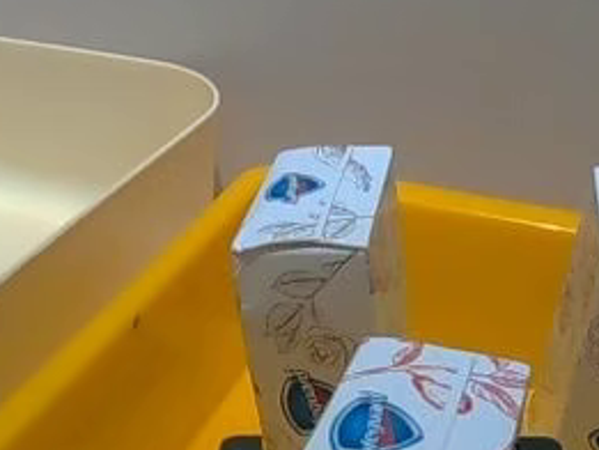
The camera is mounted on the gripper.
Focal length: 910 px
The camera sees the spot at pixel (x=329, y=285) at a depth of 21.8 cm.
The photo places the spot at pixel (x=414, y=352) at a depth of 17.0 cm.
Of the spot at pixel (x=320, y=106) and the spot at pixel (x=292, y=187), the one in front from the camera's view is the spot at pixel (x=292, y=187).
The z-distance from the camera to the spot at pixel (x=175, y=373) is 28.2 cm.
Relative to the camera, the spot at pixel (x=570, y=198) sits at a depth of 36.8 cm.
